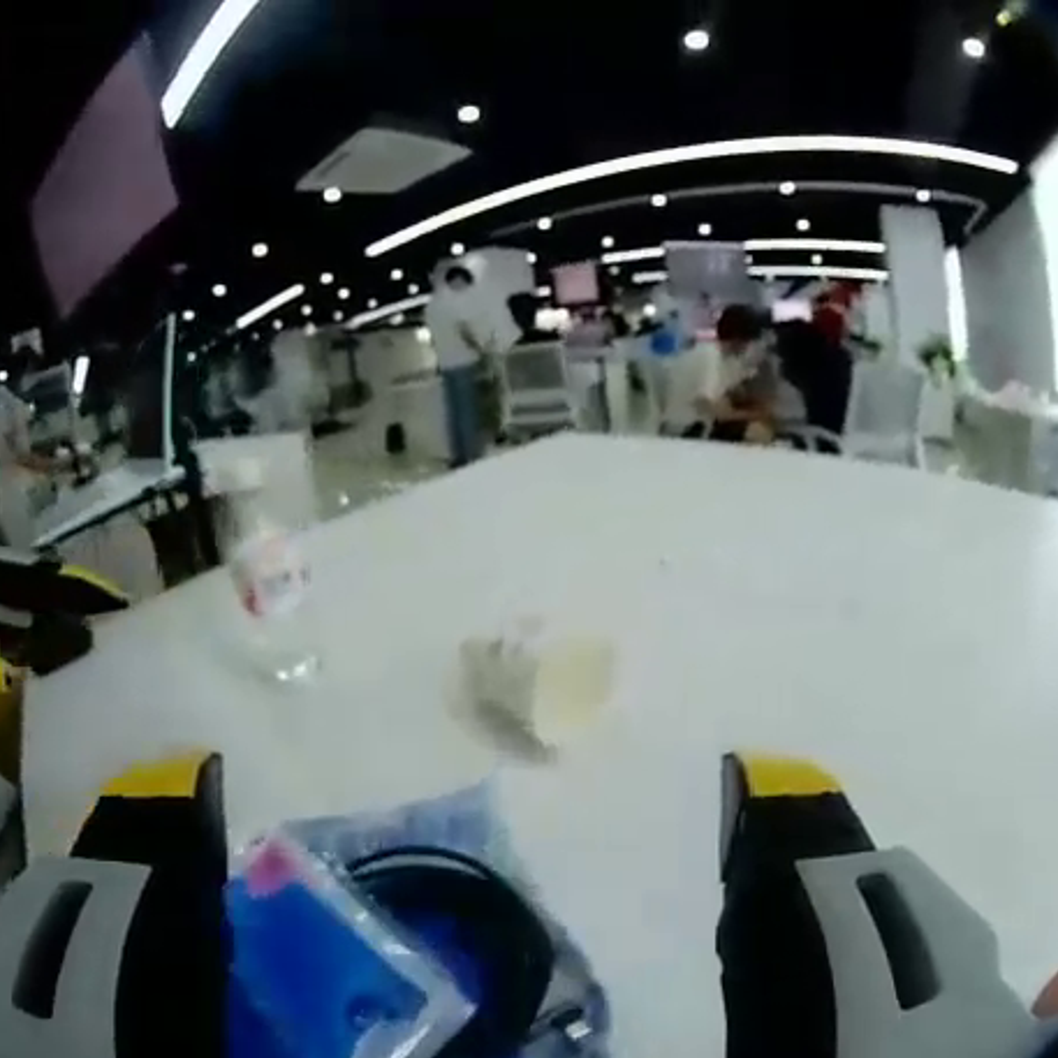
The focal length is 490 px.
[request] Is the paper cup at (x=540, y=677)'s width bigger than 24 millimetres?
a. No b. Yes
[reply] b
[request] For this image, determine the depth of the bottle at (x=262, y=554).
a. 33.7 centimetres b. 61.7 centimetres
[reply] a
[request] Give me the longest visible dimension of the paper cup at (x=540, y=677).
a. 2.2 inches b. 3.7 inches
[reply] b
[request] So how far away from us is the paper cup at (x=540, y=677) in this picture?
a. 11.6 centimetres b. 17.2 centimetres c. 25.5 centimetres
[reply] c
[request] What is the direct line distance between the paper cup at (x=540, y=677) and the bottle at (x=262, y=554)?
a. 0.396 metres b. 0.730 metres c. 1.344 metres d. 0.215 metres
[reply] d
